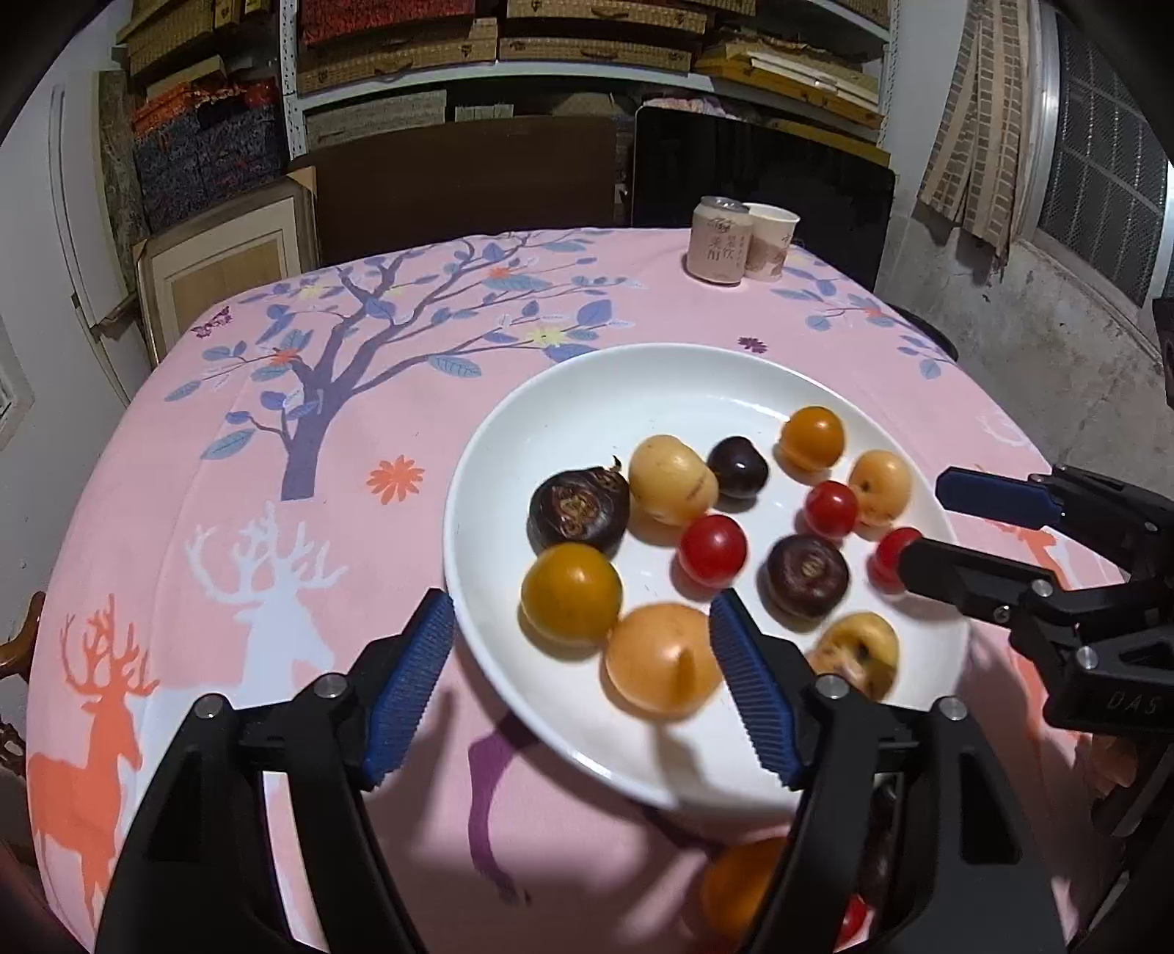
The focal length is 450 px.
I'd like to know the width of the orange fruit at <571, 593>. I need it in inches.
I'd put it at 1.4 in.

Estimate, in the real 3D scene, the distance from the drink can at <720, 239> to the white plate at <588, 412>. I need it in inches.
That's roughly 11.6 in.

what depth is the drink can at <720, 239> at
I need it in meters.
Roughly 0.401 m.

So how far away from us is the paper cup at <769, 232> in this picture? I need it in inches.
Roughly 16.2 in from the viewpoint.

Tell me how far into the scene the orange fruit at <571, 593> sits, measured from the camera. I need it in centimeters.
Estimated at 15.0 cm.

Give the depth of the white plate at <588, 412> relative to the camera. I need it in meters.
The camera is 0.251 m from the white plate at <588, 412>.

